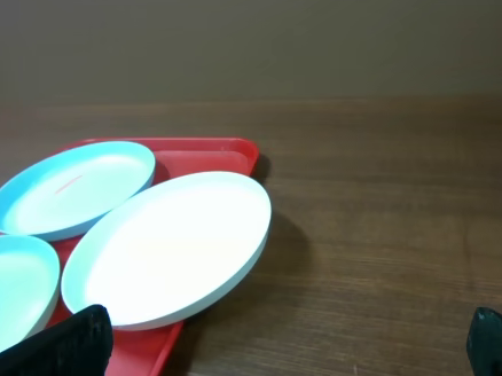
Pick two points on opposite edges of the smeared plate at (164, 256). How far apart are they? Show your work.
Actual size ~ 17.7 cm
Edges: (66, 304), (270, 202)
Apparent size = sqrt((270 - 66)**2 + (304 - 202)**2) = 228 px
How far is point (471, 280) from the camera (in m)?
0.29
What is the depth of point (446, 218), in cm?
34.7
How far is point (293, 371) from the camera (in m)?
0.25
